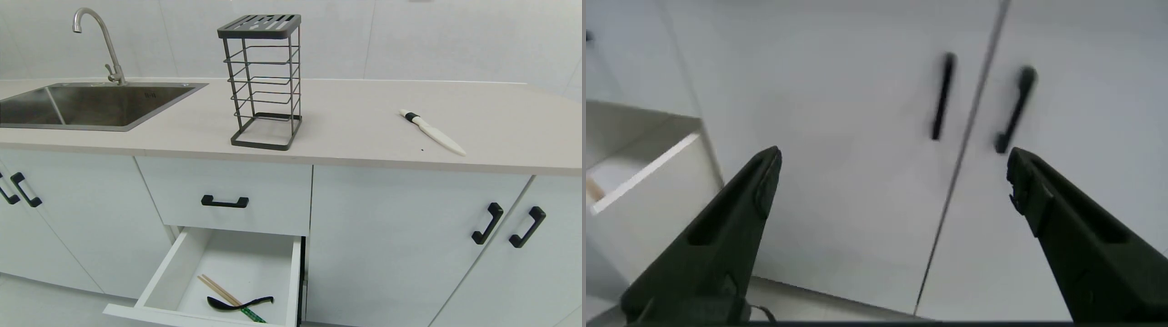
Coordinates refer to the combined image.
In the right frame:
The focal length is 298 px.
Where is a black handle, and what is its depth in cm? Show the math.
Location: (943, 95)
Edge pixels: (936, 138), (950, 52)
Span in the image = √((950 − 936)² + (138 − 52)²) = 87 px
True span ≈ 10.9 cm
Distance from the camera = focal length × true span ÷ span in the image = 298 × 10.9 ÷ 87 = 37.3 cm
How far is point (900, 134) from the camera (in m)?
0.418
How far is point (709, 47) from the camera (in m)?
0.382
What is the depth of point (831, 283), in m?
0.706
